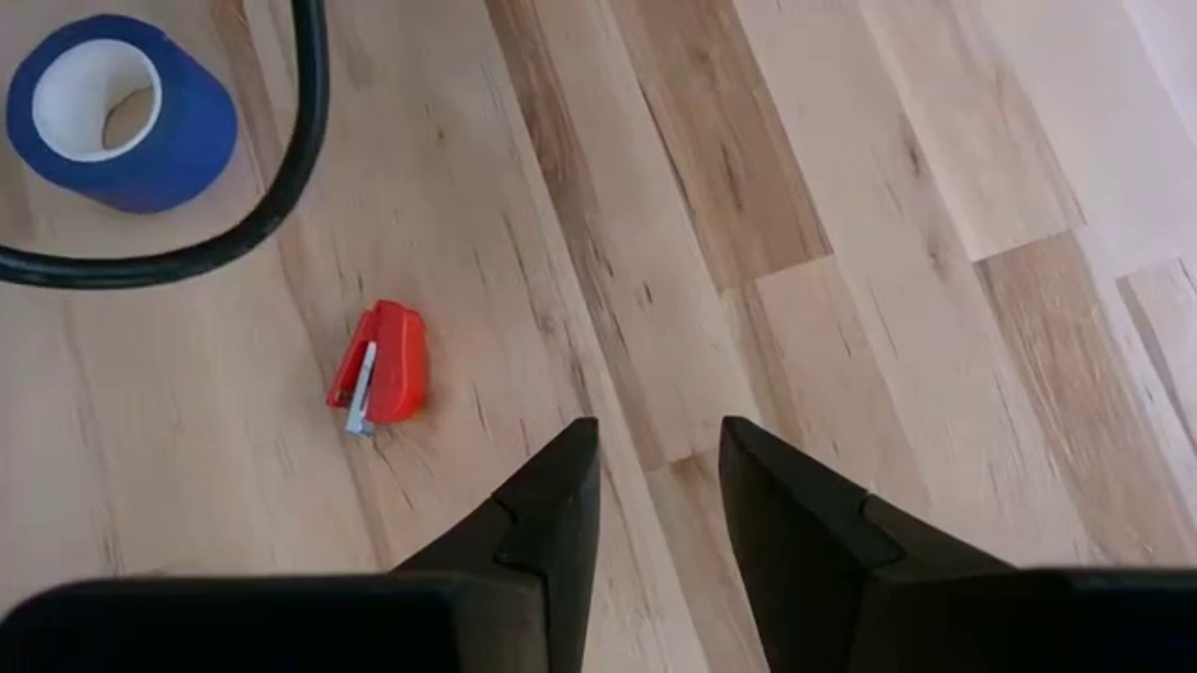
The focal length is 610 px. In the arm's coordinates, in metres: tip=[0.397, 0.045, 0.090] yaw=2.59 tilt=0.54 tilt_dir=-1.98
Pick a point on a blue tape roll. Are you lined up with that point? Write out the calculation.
Blue tape roll: pixel (105, 57)
Going straight down, the gripper lands at: (664, 441)
Offset right in the picture ~ -0.191 m
Offset up in the picture ~ 0.130 m
Picture right, in the arm's axes = (cos(yaw), sin(yaw)) = (cos(2.59), sin(2.59)) = (-0.852, 0.524)
Picture up, in the arm's axes = (-sin(yaw), cos(yaw)) = (-0.524, -0.852)
Move = offset right * picture right + offset up * picture up = -0.191 * (-0.852, 0.524) + 0.130 * (-0.524, -0.852) = (0.095, -0.211) m
New position = tip + move = (0.397, 0.045) + (0.095, -0.211) = (0.492, -0.166) m
Length of the move = sqrt(0.095**2 + (-0.211)**2) = 0.231 m
Lined up (within 0.02 m)? 0.231 >= 0.02, so no
